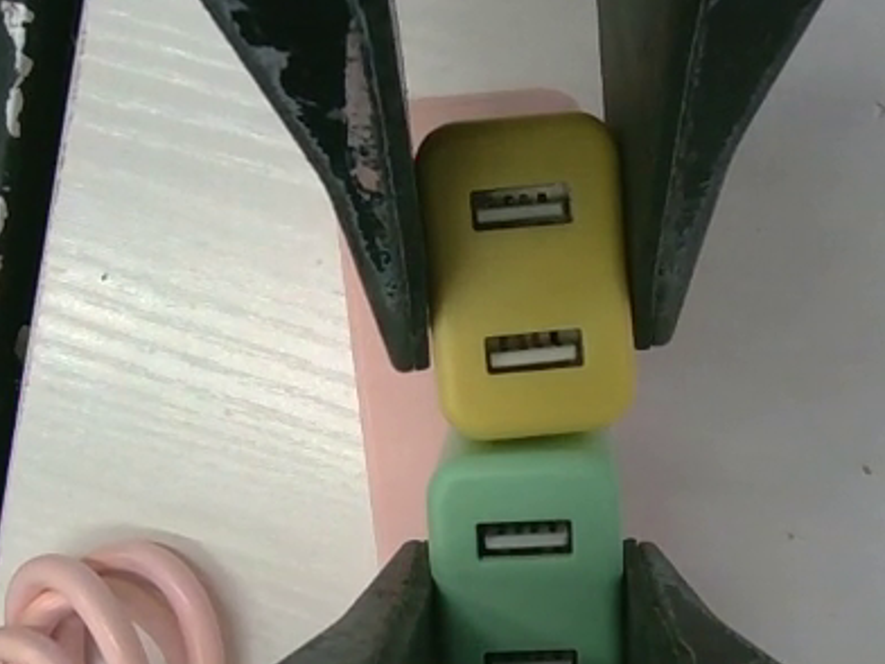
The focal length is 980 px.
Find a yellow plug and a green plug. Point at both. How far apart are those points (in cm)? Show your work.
Yellow plug: pixel (522, 172), depth ≈ 11.8 cm
Green plug: pixel (522, 495), depth ≈ 12.6 cm
Difference across the image ≈ 3.9 cm
Depth difference = 12.6 - 11.8 = 0.8 cm
Distance = √(difference across the image² + depth difference²) = √(3.9² + 0.8²) = 4.0 cm
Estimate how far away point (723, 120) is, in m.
0.096
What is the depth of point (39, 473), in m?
0.202
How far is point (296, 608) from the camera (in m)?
0.208
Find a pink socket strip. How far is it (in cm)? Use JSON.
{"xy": [118, 590], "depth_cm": 20.0}
